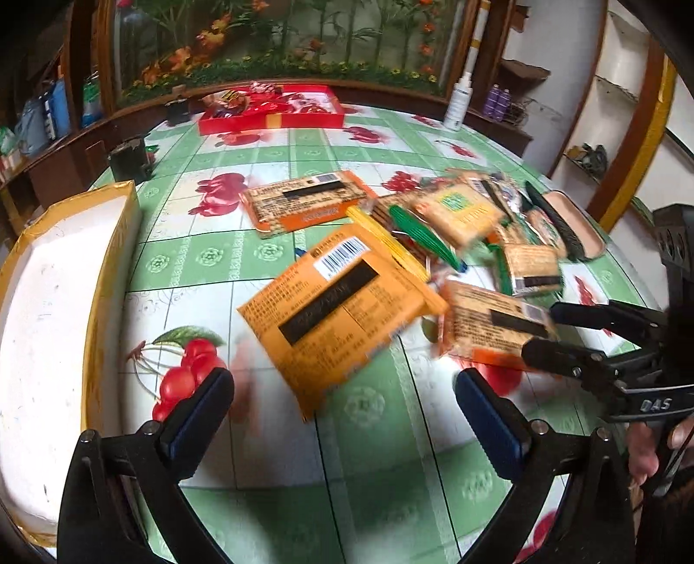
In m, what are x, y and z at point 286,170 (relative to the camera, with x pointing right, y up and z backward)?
(-0.071, 0.145, -0.291)

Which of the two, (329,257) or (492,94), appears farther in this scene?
(492,94)

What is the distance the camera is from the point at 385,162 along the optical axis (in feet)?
1.105

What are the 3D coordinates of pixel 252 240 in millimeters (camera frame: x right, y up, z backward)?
(-77, 42, -209)

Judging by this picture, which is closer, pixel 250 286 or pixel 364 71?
pixel 250 286

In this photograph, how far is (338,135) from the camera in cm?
39.2

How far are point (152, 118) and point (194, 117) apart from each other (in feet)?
2.636

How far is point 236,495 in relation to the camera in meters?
0.098

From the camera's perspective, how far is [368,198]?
24.0 cm

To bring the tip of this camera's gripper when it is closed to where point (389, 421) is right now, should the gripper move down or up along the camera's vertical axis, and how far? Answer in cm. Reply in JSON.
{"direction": "down", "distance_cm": 3.8}

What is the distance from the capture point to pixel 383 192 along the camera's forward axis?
28.1cm

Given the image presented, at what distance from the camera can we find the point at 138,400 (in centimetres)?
11.6

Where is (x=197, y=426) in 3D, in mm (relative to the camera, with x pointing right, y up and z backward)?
(-51, -47, -73)

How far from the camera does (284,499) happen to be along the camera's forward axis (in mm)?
101

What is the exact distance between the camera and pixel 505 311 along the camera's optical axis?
173mm

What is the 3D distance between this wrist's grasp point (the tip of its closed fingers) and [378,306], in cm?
3.2

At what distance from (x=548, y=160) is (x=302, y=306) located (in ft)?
5.927

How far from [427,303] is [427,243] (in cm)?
4.5

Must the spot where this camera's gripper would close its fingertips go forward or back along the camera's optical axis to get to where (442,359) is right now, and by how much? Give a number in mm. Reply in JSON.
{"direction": "forward", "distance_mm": 33}

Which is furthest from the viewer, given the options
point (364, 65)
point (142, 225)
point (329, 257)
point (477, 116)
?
point (477, 116)

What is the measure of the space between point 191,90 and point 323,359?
1359 mm

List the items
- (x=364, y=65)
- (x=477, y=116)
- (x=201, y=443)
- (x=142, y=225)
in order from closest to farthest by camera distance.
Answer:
1. (x=201, y=443)
2. (x=142, y=225)
3. (x=364, y=65)
4. (x=477, y=116)

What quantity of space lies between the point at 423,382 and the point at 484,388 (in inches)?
2.62

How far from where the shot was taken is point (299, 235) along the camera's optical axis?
220mm

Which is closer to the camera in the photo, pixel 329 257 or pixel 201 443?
pixel 201 443

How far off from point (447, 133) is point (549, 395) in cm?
60.4

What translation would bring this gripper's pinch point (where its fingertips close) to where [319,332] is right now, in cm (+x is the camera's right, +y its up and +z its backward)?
(-1.3, 1.4, -0.3)
